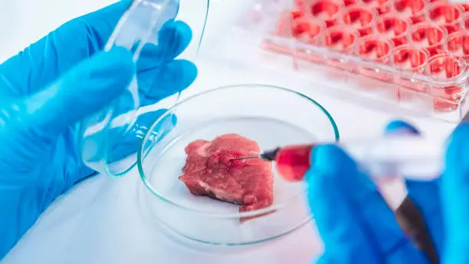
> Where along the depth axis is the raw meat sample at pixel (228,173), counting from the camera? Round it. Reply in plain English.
The camera sees the raw meat sample at pixel (228,173) at a depth of 42 centimetres.
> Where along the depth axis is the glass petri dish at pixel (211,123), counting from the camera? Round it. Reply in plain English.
The camera sees the glass petri dish at pixel (211,123) at a depth of 47 centimetres.
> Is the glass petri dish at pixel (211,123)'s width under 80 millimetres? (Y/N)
N.
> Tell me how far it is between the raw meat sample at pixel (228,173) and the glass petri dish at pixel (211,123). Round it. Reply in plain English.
The 3D distance between the raw meat sample at pixel (228,173) and the glass petri dish at pixel (211,123) comes to 5 centimetres.
